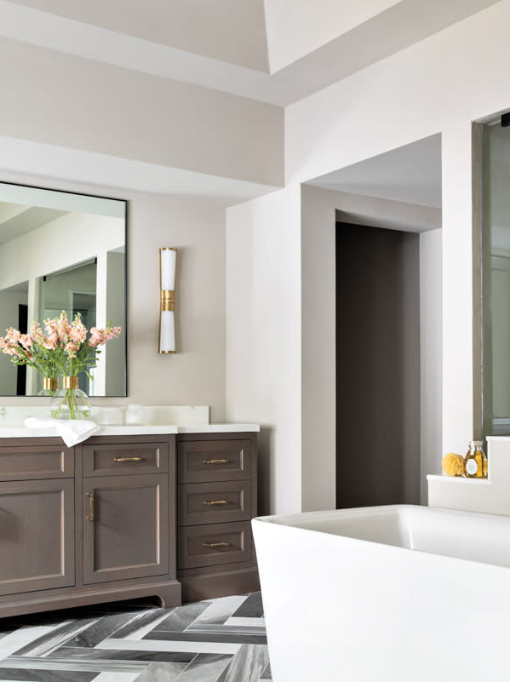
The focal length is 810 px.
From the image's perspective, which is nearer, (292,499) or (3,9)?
(3,9)

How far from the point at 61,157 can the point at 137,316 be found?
1021 millimetres

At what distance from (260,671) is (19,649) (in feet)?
3.41

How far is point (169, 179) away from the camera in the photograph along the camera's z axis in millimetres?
4337

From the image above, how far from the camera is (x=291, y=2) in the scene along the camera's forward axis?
3733mm

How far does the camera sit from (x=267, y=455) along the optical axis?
4544mm

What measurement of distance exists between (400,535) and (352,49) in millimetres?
2181

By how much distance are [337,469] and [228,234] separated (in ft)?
5.65

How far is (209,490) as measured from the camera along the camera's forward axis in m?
4.19

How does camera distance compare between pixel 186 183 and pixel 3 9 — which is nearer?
pixel 3 9

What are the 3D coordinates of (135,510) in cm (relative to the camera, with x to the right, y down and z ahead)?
(-57, 82, 391)

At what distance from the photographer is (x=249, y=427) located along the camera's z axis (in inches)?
171

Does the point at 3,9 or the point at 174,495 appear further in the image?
the point at 174,495

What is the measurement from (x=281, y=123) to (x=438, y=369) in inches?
77.9

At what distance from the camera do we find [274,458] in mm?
4480

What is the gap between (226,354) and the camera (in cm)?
489

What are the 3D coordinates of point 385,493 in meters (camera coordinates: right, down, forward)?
(0.90, 1.06, 5.58)

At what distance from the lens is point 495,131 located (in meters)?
3.33

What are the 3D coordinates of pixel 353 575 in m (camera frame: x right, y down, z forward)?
(0.29, 0.70, 2.40)

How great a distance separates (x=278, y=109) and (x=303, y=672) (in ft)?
9.95

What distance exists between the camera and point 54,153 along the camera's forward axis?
3870 millimetres
